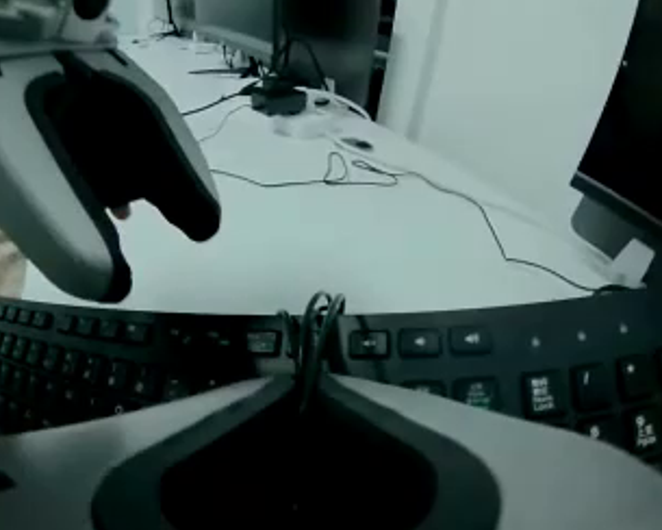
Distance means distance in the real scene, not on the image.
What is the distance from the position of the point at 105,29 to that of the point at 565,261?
19.09 inches

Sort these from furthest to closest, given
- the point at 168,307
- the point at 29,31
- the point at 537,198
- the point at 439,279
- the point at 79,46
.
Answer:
the point at 537,198 > the point at 439,279 > the point at 168,307 > the point at 79,46 > the point at 29,31

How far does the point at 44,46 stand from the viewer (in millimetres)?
84

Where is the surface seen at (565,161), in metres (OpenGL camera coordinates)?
(0.371, 0.149, -0.439)

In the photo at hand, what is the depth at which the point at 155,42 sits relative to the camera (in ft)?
4.357

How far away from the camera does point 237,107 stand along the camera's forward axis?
23.95 inches

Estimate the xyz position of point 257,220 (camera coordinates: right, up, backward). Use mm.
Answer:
(-83, 50, -359)

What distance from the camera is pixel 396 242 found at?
35.9cm

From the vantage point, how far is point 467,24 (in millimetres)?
461

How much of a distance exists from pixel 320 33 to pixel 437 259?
60.1 cm

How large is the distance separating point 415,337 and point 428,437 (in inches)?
2.65

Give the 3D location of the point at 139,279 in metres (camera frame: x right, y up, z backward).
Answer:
(-0.178, -0.017, -0.277)

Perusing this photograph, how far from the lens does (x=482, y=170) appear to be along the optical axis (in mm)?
566

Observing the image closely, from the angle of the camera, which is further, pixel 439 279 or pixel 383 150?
pixel 383 150

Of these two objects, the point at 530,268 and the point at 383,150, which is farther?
the point at 383,150

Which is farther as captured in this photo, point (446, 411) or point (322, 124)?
point (322, 124)

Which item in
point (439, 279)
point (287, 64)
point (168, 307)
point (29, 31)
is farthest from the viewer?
point (287, 64)

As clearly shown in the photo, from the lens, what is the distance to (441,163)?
517 millimetres

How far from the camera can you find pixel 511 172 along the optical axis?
52.3cm

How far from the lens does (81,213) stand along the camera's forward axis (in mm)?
85

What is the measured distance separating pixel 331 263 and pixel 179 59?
3.734 ft

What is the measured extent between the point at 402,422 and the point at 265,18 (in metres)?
0.644

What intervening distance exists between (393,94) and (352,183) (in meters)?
0.333
